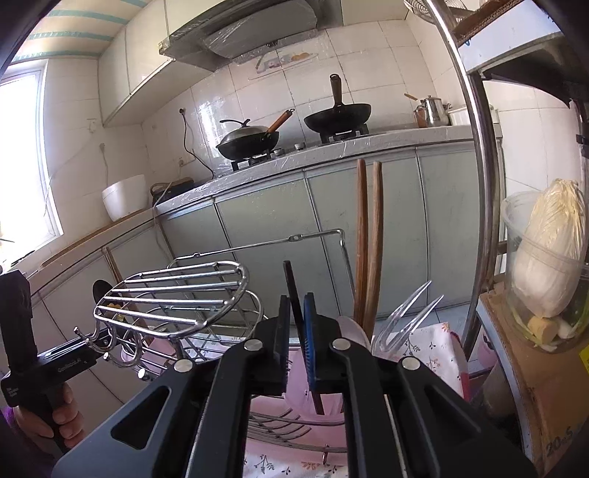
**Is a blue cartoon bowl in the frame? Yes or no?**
no

**How much is the distance from the point at (x=257, y=88) to the point at (x=198, y=74)? I need it in centimeters.**
44.2 cm

**Is it the case that the point at (x=137, y=150) is closer to the camera than the point at (x=465, y=246)? Yes or no?**
no

